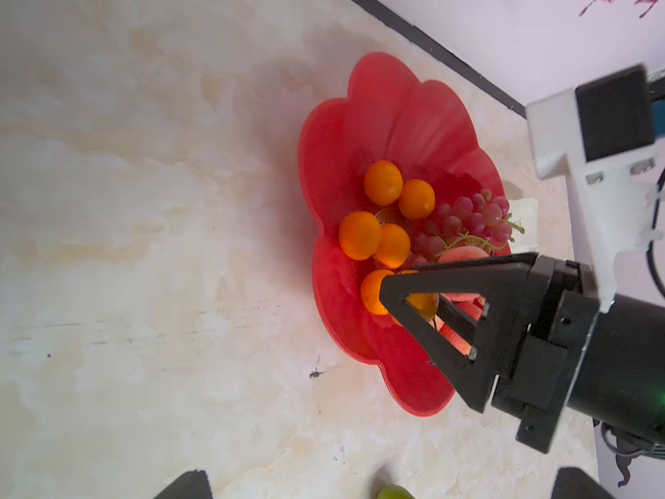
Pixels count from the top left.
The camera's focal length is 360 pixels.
Along the image's horizontal axis, which side of the jaws does the red flower-shaped fruit bowl seen at <400, 119> fall on? right
OK, so which way does the orange ball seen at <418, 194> need to be slid to line up with the gripper, left or right in this view? left
Measured from the orange ball, is the red flower-shaped fruit bowl seen at <400, 119> up or down in the camera frame? up
